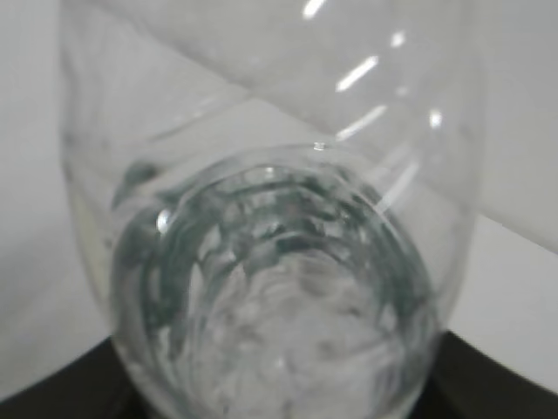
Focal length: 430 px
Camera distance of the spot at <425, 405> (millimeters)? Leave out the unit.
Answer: 65
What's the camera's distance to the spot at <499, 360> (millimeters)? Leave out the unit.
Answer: 378
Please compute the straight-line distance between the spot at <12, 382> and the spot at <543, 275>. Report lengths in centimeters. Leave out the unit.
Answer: 50.3
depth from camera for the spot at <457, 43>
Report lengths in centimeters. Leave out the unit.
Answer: 42.5
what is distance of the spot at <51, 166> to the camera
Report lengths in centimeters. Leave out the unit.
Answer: 40.5
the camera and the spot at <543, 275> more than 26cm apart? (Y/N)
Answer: Y
